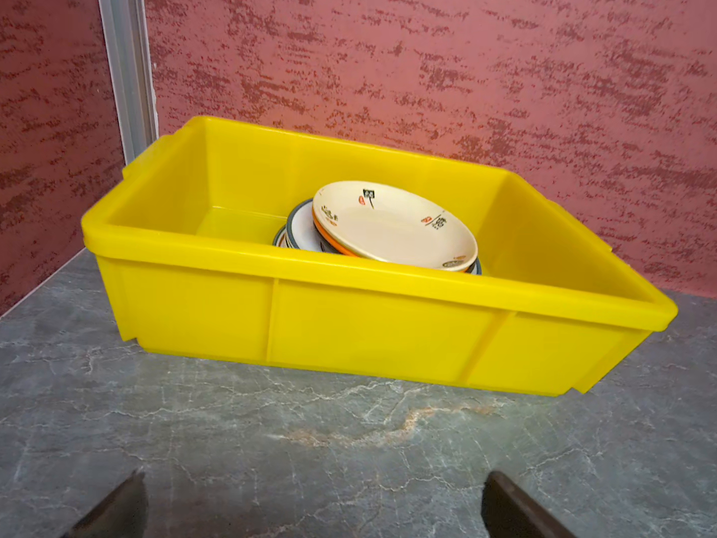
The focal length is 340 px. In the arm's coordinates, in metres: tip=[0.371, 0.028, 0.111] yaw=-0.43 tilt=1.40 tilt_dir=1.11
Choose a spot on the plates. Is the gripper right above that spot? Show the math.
Plates: at (389, 229)
Spot straight below the gripper: below the picture
Gap right in the picture ≈ 0.084 m
Gap up in the picture ≈ 0.255 m
Picture right, in the arm's axes = (cos(yaw), sin(yaw)) = (cos(-0.43), sin(-0.43)) = (0.909, -0.417)
Picture up, in the arm's axes = (-sin(yaw), cos(yaw)) = (0.417, 0.909)
Move = gap right * picture right + gap up * picture up = 0.084 * (0.909, -0.417) + 0.255 * (0.417, 0.909) = (0.183, 0.197) m
New position = tip + move = (0.371, 0.028) + (0.183, 0.197) = (0.554, 0.225) m
Distance to move = sqrt(0.183^2 + 0.197^2) = 0.269 m
Lined up (within 0.02 m)? 0.269 >= 0.02, so no
